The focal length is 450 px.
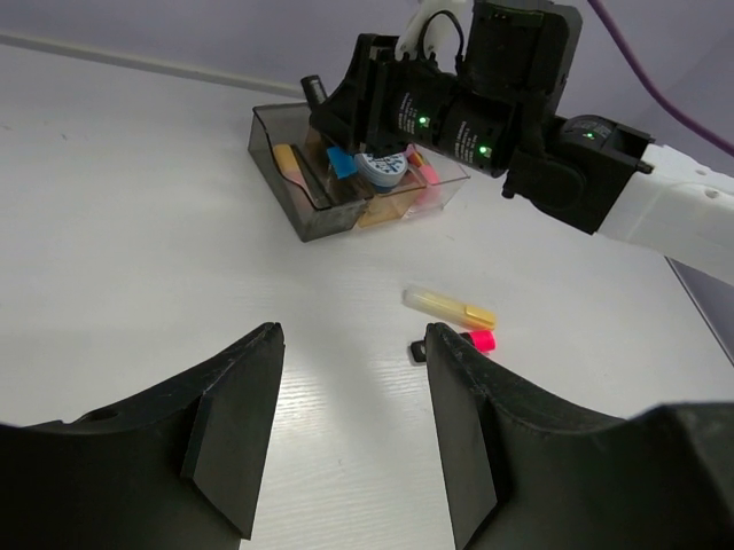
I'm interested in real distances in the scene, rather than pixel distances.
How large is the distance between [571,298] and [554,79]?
1.389 ft

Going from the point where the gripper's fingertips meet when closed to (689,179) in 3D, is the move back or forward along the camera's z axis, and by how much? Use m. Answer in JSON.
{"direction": "forward", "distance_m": 0.132}

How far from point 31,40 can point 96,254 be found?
0.335 meters

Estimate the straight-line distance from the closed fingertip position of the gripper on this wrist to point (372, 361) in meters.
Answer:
0.326

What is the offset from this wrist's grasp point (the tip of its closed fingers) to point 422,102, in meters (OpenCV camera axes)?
(0.046, -0.155, 0.197)

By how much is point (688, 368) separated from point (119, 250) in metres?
0.762

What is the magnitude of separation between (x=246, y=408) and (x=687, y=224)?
299 mm

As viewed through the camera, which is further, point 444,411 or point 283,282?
point 283,282

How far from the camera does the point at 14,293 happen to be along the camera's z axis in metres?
0.376

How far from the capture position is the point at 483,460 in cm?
7.5

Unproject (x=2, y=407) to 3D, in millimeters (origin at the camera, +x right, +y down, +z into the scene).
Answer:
(-275, 94, 332)

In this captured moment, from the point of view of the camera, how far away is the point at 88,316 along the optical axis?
1.274 ft

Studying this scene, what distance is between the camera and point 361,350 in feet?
1.544

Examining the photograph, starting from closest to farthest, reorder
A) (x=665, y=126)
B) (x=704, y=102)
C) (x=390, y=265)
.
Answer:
1. (x=390, y=265)
2. (x=704, y=102)
3. (x=665, y=126)

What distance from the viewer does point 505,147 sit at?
32.2cm

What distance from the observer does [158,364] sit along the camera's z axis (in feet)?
1.276

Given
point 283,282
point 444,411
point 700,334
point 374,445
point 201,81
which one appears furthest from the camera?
point 700,334

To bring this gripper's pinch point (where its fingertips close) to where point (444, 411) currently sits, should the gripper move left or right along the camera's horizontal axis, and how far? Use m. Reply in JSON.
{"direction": "right", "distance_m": 0.025}

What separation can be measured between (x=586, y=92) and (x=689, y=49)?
17.4 centimetres

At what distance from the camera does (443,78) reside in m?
0.338

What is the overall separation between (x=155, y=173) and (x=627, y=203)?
1.506ft

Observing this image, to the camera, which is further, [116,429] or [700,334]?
[700,334]

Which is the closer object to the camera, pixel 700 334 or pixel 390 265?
pixel 390 265

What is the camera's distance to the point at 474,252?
24.22 inches

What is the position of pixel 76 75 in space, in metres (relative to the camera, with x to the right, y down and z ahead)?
(-0.349, -0.245, 0.527)

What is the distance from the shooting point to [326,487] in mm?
386

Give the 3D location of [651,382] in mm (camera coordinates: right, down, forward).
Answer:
(386, 138, 608)
